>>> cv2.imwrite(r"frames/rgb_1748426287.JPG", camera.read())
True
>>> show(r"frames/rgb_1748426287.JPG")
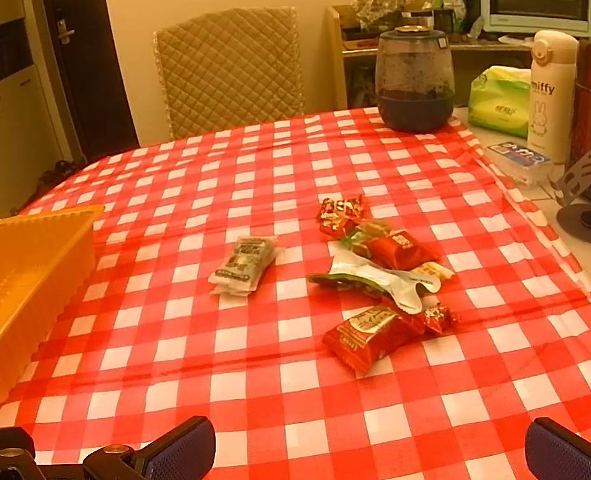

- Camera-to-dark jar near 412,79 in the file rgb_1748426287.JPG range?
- 691 millimeters
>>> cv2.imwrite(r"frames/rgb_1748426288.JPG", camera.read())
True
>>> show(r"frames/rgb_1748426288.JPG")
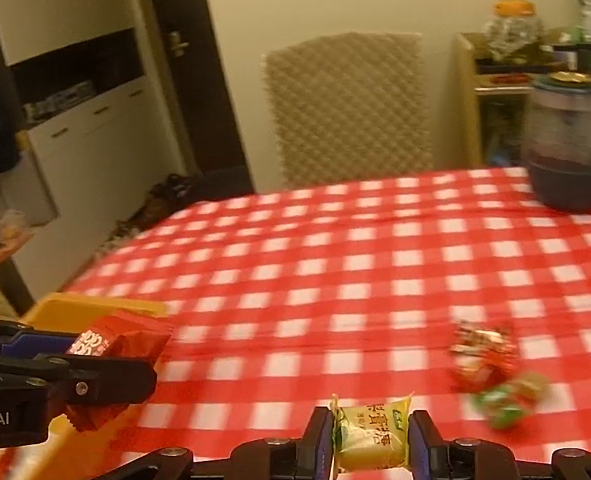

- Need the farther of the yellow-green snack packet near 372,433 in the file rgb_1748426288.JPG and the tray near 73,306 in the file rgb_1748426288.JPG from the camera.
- the tray
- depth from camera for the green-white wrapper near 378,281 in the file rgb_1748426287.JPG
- 392 millimeters
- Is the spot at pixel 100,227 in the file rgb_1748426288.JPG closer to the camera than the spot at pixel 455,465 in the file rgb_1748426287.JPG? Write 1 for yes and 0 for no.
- 0
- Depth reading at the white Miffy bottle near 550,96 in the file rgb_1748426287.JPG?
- 553 millimeters
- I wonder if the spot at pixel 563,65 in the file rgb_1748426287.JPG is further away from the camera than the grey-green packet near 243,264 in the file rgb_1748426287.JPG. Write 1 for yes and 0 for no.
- 1
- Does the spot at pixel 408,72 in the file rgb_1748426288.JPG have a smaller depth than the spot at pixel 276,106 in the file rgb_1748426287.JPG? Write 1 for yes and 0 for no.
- 1
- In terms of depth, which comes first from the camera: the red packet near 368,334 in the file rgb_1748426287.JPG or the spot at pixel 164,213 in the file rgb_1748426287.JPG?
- the red packet near 368,334 in the file rgb_1748426287.JPG
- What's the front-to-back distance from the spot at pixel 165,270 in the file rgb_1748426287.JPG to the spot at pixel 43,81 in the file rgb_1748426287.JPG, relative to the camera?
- 2451 millimeters
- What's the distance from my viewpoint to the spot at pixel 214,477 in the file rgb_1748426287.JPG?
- 284 millimeters
